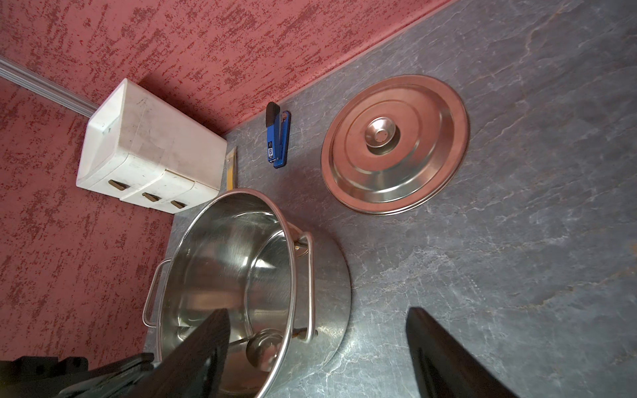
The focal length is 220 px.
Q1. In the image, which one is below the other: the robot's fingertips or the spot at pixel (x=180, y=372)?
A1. The spot at pixel (x=180, y=372).

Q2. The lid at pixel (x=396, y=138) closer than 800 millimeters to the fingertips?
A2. Yep.

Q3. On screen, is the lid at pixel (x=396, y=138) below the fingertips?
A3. Nope.

